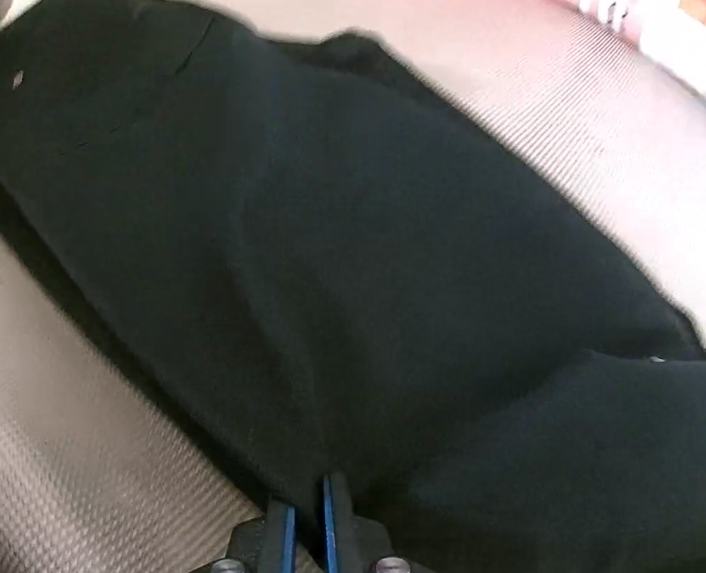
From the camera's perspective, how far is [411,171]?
16.2 centimetres

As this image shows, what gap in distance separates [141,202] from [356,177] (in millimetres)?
81

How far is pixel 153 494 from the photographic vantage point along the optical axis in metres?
0.112

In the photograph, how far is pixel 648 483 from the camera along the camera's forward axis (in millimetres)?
107

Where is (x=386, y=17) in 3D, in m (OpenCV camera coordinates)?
(0.030, -0.205, 0.280)

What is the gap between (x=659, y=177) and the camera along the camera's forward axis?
22.5 cm

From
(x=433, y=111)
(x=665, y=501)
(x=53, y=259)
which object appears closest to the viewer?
(x=665, y=501)

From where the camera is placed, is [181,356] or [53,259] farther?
[53,259]

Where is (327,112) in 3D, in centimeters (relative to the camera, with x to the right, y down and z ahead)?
(-1.0, -7.7, 17.8)

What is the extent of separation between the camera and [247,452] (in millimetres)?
108

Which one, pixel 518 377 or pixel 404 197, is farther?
pixel 404 197

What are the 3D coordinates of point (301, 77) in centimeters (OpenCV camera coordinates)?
(-2.2, -10.5, 19.6)

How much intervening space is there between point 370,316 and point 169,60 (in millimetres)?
190

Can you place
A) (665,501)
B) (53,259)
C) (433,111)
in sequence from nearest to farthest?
1. (665,501)
2. (53,259)
3. (433,111)

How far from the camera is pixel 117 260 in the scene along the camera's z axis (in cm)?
13.7

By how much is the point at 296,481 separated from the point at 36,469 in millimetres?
95

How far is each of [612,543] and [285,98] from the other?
0.215m

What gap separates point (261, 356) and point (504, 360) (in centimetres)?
7.5

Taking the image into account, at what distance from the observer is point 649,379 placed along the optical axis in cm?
12.8

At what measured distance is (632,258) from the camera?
18.0 cm

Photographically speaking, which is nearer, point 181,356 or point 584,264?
point 181,356

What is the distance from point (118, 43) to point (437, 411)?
0.268 metres

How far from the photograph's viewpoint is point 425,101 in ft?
0.647
